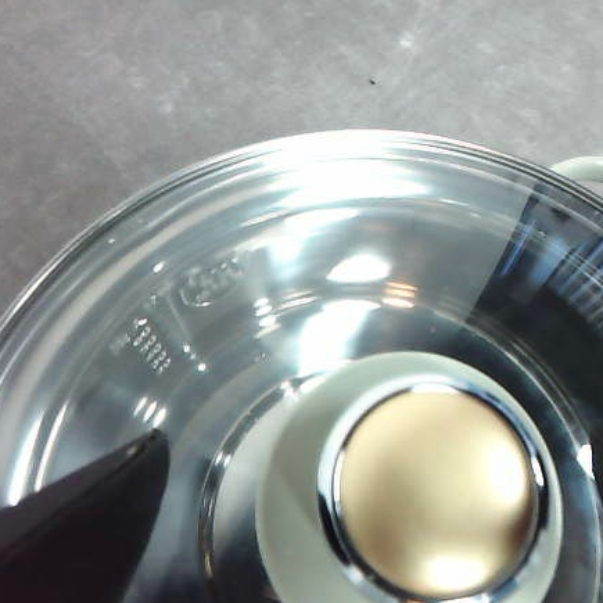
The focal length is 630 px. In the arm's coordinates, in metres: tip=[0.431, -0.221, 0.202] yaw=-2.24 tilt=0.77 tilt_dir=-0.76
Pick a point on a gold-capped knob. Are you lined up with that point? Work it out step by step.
Gold-capped knob: pixel (433, 492)
Where the gripper would land if it went straight down: (380, 446)
Error right in the image ≈ 0.010 m
Error up in the image ≈ -0.011 m
Image right, in the arm's axes = (cos(yaw), sin(yaw)) = (cos(-2.24), sin(-2.24)) = (-0.620, -0.784)
Image up, in the arm's axes = (-sin(yaw), cos(yaw)) = (0.784, -0.620)
Move = error right * image right + error up * image up = 0.010 * (-0.620, -0.784) + (-0.011) * (0.784, -0.620) = (-0.015, -0.001) m
Goal = tip + move = (0.431, -0.221) + (-0.015, -0.001) = (0.416, -0.222) m
Distance to move = sqrt((-0.015)^2 + (-0.001)^2) = 0.015 m
Lined up (within 0.02 m)? 0.015 < 0.02, so yes
